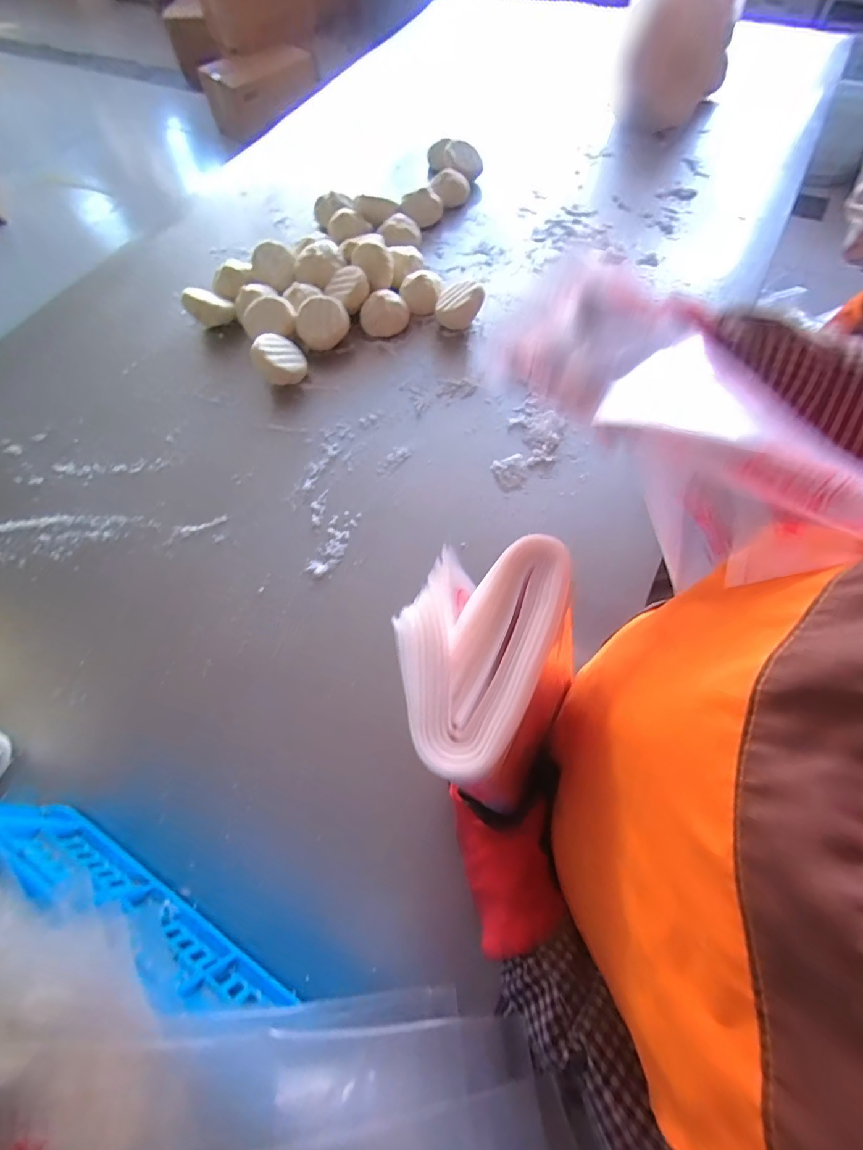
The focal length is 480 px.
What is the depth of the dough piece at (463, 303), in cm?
73.5
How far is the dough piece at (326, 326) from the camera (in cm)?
73.9
